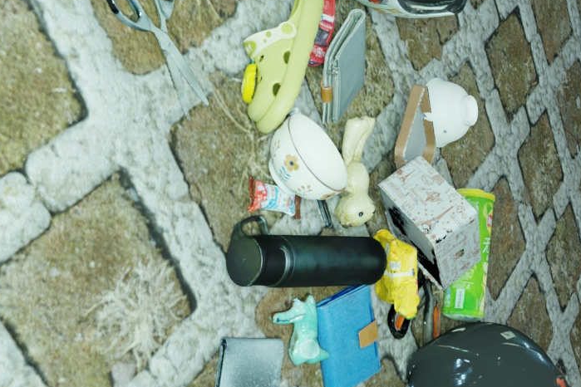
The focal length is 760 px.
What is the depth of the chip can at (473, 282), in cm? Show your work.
Edges: (475, 188), (462, 321)
True span parallel to the image plane ≈ 22.8 cm
Span in pixels = √((475 − 462)² + (321 − 188)²) = 134 px
Distance from the camera = focal length × true span / span in pixels = 760 × 22.8 / 134 = 129.3 cm
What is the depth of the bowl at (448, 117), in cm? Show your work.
Edges: (440, 78), (440, 147)
True span parallel to the image plane ≈ 11.6 cm
Span in pixels = 147 − 78 = 69 px
Distance from the camera = focal length × true span / span in pixels = 760 × 11.6 / 69 = 127.8 cm
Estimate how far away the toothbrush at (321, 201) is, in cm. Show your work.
Edges: (293, 110), (327, 227)
True span parallel to the image plane ≈ 16.1 cm
Span in pixels = √((327 − 293)² + (227 − 110)²) = 122 px
Distance from the camera = focal length × true span / span in pixels = 760 × 16.1 / 122 = 100.3 cm
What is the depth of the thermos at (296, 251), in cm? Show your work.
Edges: (227, 250), (386, 255)
True span parallel to the image plane ≈ 20.3 cm
Span in pixels = √((386 − 227)² + (255 − 250)²) = 159 px
Distance from the camera = focal length × true span / span in pixels = 760 × 20.3 / 159 = 97.0 cm
